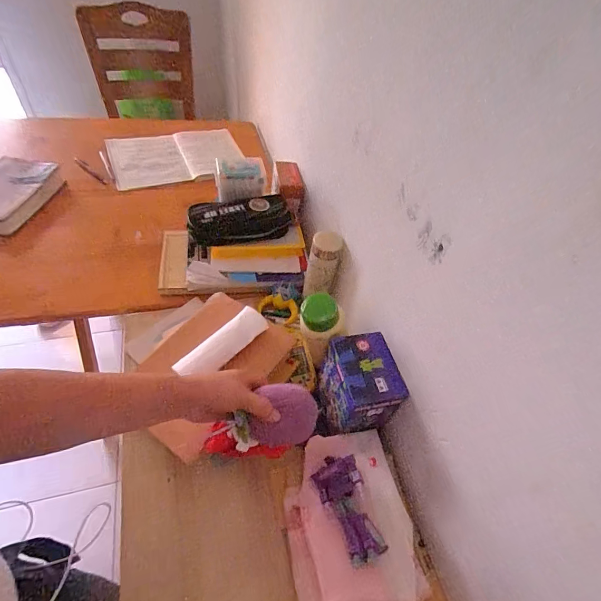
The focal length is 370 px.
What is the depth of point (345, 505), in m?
0.474
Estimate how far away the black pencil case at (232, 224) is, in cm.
80.4
